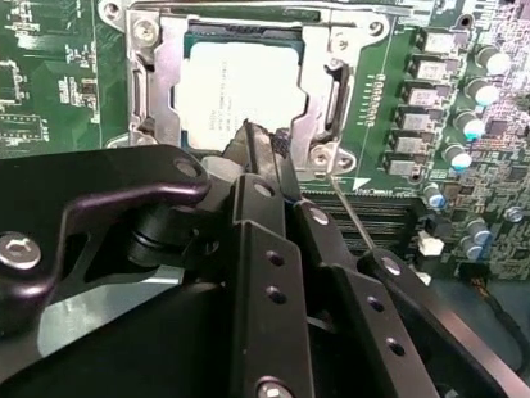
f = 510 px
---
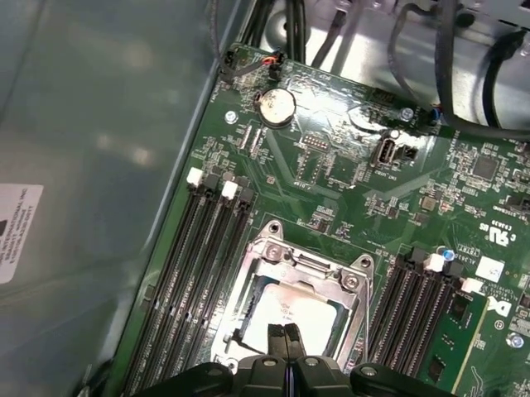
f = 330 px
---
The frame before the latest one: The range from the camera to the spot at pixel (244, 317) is 75 mm.
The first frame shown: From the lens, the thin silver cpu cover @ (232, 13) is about 175 mm away.
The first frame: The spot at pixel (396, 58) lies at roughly 192 mm from the camera.
